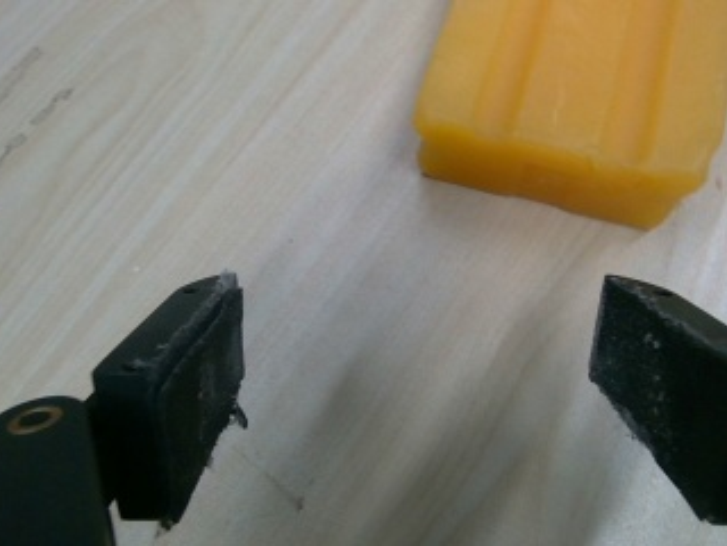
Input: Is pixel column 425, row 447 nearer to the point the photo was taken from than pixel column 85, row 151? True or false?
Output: true
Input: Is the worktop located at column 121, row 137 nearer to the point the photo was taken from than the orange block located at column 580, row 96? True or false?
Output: false
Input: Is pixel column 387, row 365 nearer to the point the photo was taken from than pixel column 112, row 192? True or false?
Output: true
